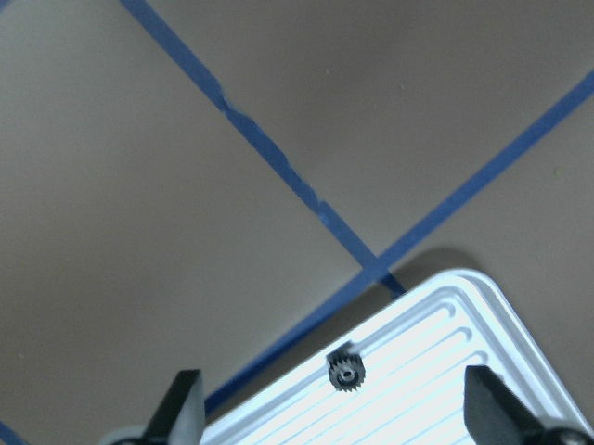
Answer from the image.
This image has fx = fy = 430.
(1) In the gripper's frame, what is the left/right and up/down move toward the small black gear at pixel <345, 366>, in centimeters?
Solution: right 1.5cm, down 3.5cm
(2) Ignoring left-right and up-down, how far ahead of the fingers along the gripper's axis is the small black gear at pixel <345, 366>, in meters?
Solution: approximately 0.086m
